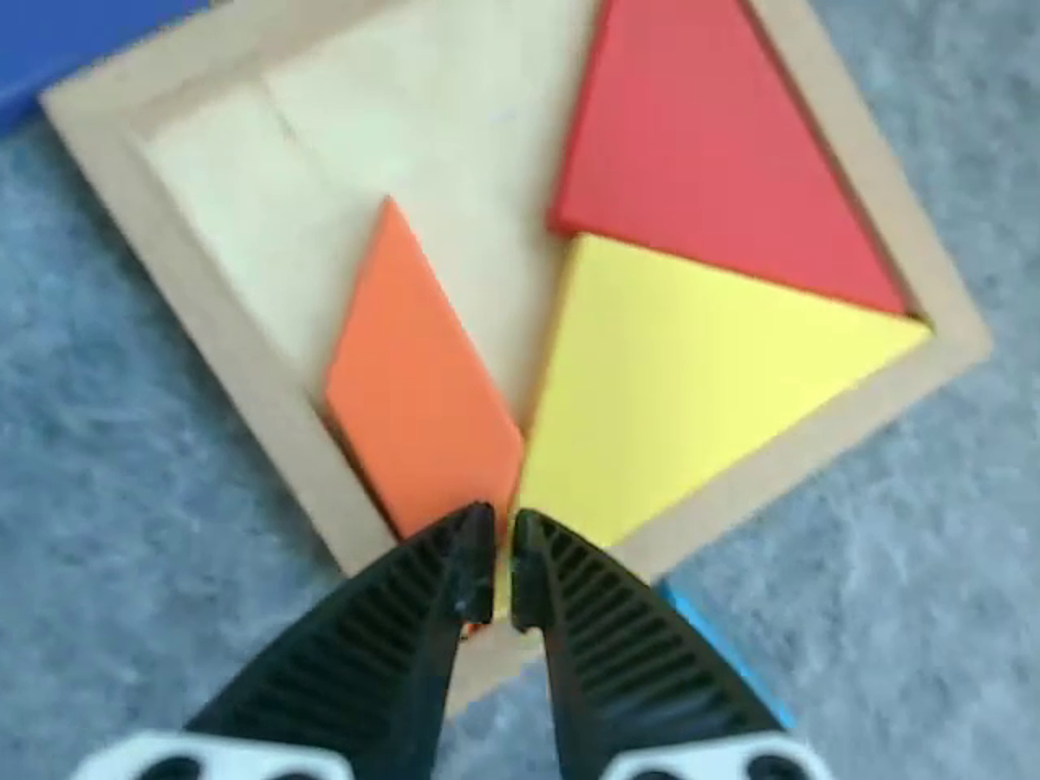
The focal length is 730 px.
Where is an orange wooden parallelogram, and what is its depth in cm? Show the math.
Location: (418, 398)
Opposite edges: (333, 427), (474, 350)
Apparent size = sqrt((474 - 333)^2 + (427 - 350)^2) = 161 px
Actual size: about 2.5 cm
Depth = focal length * actual size / apparent size = 730 * 2.5 / 161 = 11.3 cm
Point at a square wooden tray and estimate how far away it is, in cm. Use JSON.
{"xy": [324, 129], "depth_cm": 11.8}
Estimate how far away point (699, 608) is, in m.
0.136
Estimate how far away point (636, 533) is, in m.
0.124
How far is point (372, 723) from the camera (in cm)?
7.9
